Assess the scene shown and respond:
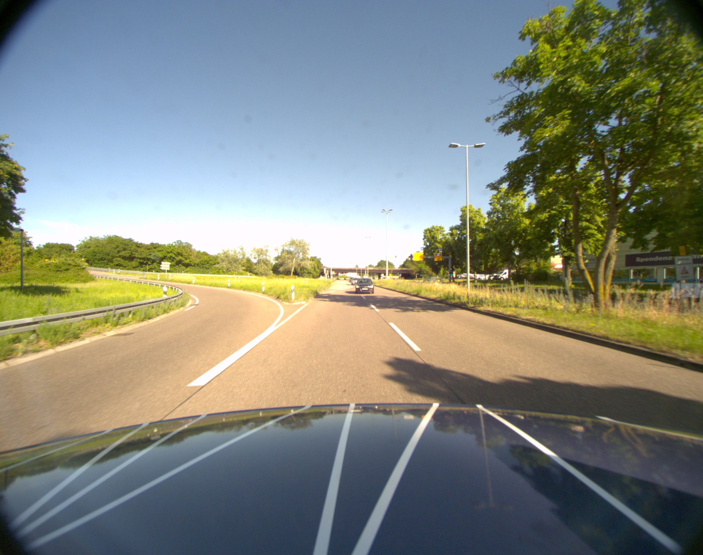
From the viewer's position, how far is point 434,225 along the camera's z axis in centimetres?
6887

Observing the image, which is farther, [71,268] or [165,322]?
[71,268]

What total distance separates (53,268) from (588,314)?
5414 cm

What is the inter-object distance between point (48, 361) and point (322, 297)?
15.3 meters

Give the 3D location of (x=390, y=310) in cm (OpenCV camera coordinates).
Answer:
(183, 149, 1202)

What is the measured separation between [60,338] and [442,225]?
73.4 m

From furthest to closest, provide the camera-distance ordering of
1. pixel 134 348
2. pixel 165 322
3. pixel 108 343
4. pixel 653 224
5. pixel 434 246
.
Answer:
pixel 434 246
pixel 653 224
pixel 165 322
pixel 108 343
pixel 134 348

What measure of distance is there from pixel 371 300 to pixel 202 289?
24620 millimetres

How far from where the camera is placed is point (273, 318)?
1055 centimetres

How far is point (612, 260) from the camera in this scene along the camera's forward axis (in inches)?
293

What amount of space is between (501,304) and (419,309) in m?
3.56

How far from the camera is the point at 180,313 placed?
13323mm

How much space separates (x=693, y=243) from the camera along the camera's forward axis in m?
18.3

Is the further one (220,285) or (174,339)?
(220,285)

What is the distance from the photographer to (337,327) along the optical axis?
834 cm

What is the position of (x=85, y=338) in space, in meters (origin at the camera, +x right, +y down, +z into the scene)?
(-7.92, 1.72, 7.31)

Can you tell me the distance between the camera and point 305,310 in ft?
40.9

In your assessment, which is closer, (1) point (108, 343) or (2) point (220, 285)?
(1) point (108, 343)

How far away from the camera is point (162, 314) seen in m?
11.9

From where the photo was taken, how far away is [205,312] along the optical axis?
1328 cm

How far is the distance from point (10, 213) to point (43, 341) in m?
8.52

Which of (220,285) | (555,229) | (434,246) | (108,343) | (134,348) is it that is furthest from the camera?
(434,246)

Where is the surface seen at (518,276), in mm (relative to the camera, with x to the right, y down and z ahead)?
(31553, -828, 47112)
